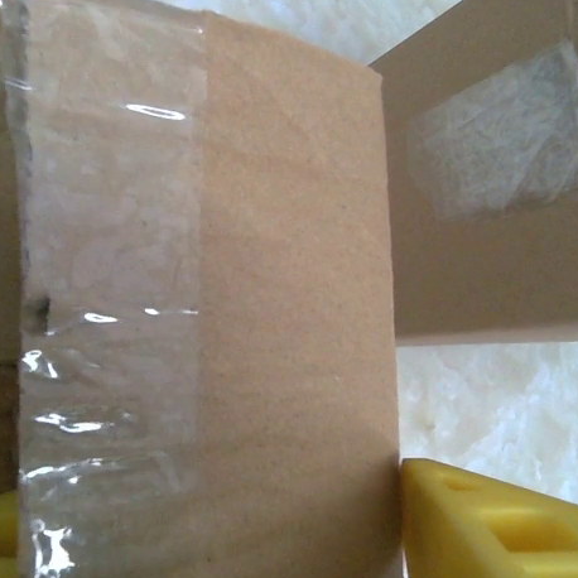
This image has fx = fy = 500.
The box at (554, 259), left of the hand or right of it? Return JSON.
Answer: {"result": "right"}
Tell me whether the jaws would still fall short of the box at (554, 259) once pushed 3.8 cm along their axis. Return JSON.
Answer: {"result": true}
